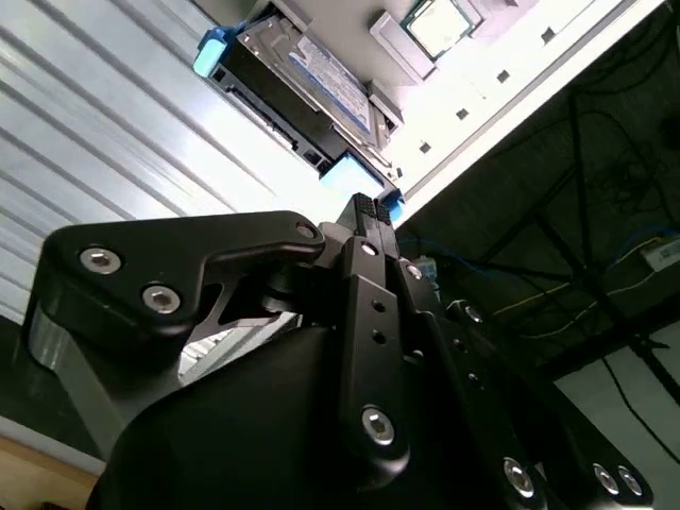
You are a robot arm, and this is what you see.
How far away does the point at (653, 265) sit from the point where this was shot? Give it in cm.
approximately 139.0 centimetres
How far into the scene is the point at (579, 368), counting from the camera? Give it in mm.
approximately 1587 millimetres
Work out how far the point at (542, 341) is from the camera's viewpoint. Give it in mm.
approximately 1570 millimetres
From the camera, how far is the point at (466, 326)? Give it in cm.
approximately 11.3 centimetres
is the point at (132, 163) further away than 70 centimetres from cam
no
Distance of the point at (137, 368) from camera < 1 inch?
no
